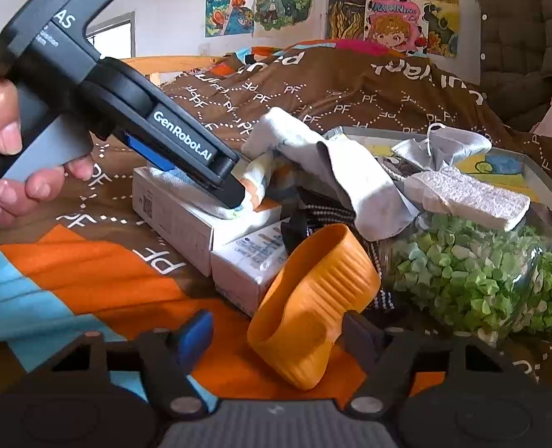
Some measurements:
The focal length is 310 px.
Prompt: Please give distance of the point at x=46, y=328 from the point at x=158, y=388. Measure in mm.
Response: about 138 millimeters

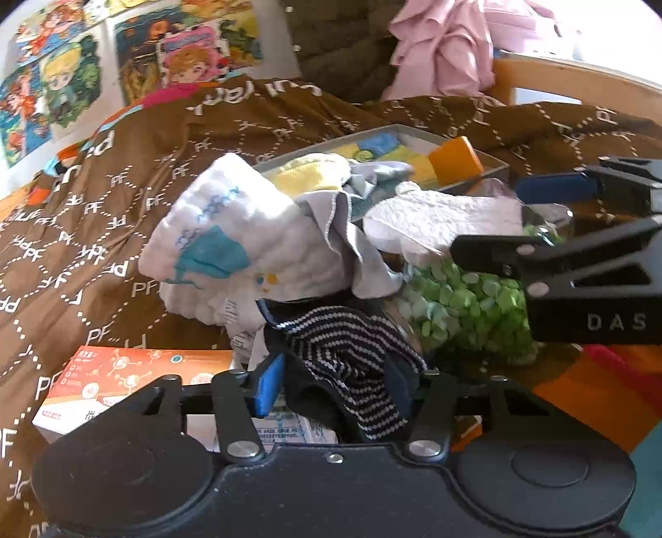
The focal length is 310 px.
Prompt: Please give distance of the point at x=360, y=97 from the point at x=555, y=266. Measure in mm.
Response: about 756 millimeters

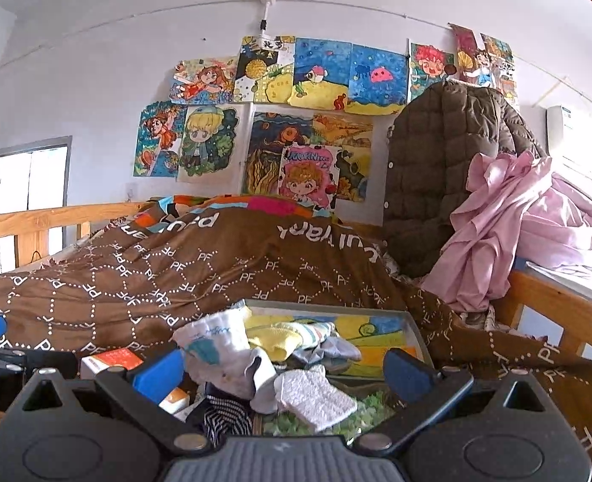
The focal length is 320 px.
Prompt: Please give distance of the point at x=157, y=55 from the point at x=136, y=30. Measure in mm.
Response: about 277 millimeters

